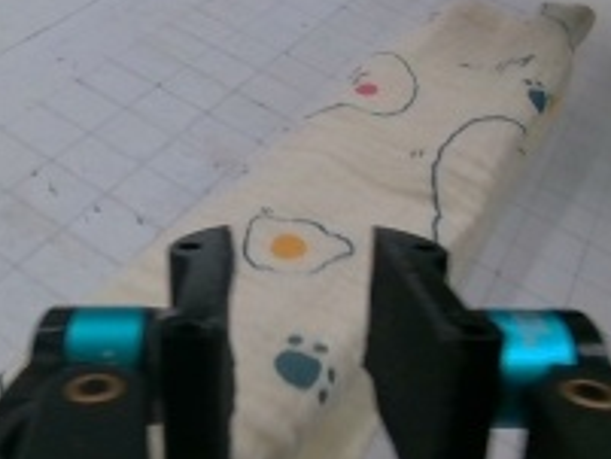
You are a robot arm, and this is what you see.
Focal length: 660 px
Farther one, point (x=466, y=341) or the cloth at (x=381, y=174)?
The cloth at (x=381, y=174).

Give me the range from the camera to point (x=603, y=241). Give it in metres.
Roughly 0.256 metres.

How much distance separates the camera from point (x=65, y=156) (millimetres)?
Roughly 217 millimetres.

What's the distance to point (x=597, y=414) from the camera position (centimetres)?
Roughly 6.8 centimetres.

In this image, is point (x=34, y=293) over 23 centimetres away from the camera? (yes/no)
No.

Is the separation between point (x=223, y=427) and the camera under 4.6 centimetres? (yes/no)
No.

